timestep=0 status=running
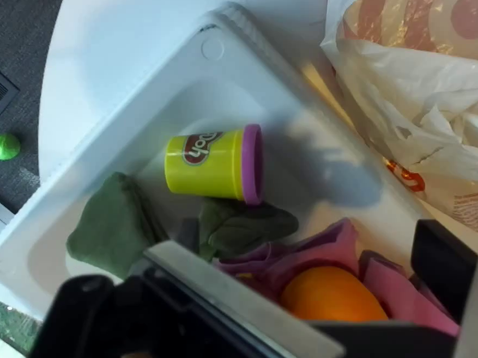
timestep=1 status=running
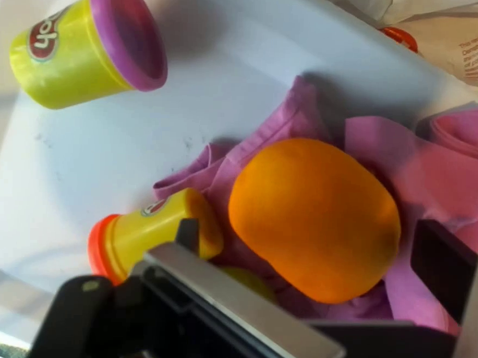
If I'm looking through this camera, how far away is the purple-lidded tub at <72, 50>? It's 6.3 in away.
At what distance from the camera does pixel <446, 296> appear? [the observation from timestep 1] I'd estimate 5.5 in.
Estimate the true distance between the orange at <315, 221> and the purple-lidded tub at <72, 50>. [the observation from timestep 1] Approximately 4.6 in.
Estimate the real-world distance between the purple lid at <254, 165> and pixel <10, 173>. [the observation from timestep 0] About 48.4 in, straight-line.
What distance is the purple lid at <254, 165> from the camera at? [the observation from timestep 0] Roughly 9.1 in from the viewpoint.
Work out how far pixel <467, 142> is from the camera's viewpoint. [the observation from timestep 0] I'd say 12.3 in.
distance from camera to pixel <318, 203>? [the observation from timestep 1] I'd estimate 5.8 in.
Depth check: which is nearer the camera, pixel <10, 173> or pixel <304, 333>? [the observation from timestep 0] Pixel <304, 333> is nearer.
